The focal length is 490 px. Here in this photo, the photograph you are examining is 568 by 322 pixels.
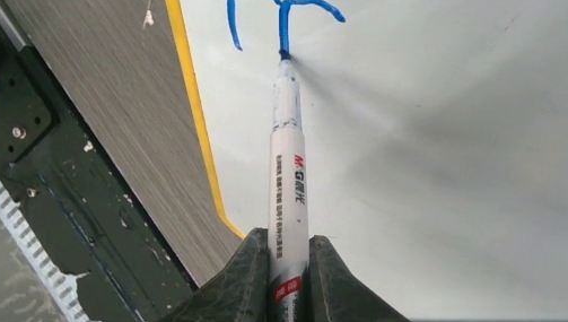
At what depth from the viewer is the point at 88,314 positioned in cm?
42.8

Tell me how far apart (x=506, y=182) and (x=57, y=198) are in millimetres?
389

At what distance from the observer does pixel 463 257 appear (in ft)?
0.617

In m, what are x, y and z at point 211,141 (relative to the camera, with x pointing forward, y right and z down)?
(0.250, -0.036, -0.009)

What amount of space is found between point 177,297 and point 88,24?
232 mm

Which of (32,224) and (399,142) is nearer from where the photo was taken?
(399,142)

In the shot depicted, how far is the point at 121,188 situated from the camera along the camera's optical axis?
40.5cm

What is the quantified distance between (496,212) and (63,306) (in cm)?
40.4

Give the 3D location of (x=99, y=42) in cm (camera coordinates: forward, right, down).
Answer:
(39.9, -14.7, -9.4)

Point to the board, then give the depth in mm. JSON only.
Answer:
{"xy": [527, 135], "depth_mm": 121}

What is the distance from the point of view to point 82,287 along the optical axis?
1.399ft

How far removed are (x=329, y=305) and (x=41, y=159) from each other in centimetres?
40.5

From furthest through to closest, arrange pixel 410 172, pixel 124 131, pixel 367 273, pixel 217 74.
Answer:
pixel 124 131 > pixel 367 273 > pixel 217 74 > pixel 410 172

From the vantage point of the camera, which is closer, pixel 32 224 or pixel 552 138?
pixel 552 138

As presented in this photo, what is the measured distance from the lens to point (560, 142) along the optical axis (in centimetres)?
11.7

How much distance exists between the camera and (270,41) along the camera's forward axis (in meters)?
0.160

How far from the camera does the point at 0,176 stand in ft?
1.451

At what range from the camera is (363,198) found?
0.202 m

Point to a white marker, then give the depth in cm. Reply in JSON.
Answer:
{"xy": [287, 163], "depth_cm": 13.3}
